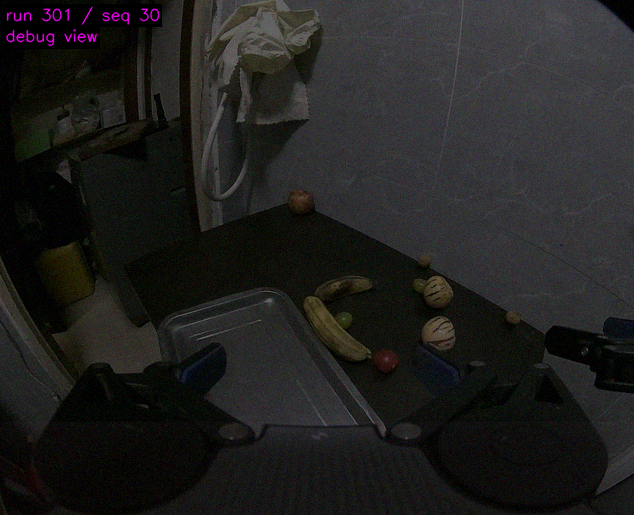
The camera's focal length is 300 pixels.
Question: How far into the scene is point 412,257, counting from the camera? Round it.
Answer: Depth: 60 cm.

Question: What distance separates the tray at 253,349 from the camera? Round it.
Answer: I'd say 38 cm.

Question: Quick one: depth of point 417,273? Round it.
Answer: The camera is 56 cm from point 417,273.

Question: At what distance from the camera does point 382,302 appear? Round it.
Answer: It's 48 cm away.

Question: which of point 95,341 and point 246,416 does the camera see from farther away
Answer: Point 95,341 is further away.

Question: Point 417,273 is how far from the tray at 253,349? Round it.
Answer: The distance is about 35 cm.

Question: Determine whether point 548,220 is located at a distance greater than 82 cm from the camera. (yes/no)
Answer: no

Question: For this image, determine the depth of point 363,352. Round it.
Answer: It's roughly 37 cm from the lens.

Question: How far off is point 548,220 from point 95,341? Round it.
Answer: Best guess: 177 cm.

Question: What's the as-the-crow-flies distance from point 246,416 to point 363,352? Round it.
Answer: It comes to 17 cm.

